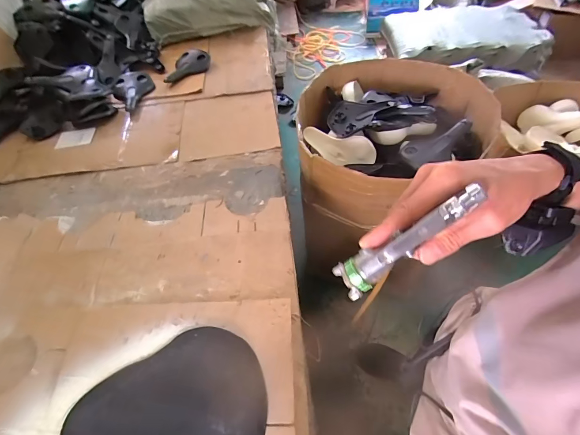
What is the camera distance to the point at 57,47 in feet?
4.533

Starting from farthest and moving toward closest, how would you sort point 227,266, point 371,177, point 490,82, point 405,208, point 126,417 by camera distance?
point 490,82, point 371,177, point 227,266, point 126,417, point 405,208

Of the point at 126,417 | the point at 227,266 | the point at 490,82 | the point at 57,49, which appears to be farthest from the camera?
the point at 490,82

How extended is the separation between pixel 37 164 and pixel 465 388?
136.8cm

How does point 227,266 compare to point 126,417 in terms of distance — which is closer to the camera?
point 126,417

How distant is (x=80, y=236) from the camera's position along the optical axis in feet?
2.830

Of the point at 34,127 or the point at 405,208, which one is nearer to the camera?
the point at 405,208

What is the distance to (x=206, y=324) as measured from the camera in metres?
0.681

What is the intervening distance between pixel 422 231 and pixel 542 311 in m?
0.185

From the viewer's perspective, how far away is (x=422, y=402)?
500 millimetres

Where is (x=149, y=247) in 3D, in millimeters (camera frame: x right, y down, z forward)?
(-377, 80, 828)

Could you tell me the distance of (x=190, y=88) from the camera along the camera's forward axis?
1.345 metres

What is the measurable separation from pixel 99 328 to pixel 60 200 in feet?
1.711

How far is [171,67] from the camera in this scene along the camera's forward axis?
1518 millimetres

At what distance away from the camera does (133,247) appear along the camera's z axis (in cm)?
83.2

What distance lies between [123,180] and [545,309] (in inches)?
44.16

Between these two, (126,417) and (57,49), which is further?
(57,49)

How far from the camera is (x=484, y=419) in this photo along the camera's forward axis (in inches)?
13.69

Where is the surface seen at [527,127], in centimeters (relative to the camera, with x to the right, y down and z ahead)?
(118.6, -44.9, 158.0)

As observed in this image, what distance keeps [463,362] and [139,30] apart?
6.245 ft

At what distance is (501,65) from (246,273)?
8.270 feet

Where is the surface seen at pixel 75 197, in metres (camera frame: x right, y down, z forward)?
(-0.693, -0.065, 0.995)

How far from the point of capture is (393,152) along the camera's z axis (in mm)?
1141
